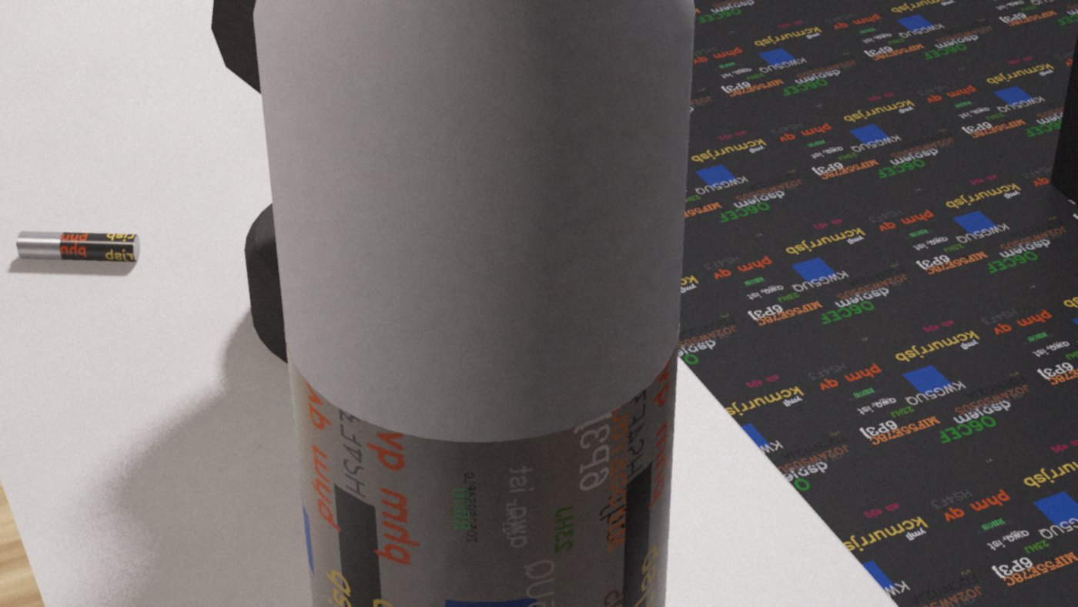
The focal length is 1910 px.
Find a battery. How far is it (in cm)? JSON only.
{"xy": [78, 246], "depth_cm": 71.1}
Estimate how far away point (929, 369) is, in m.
2.101
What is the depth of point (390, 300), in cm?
37.6
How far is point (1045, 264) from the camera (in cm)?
226.2
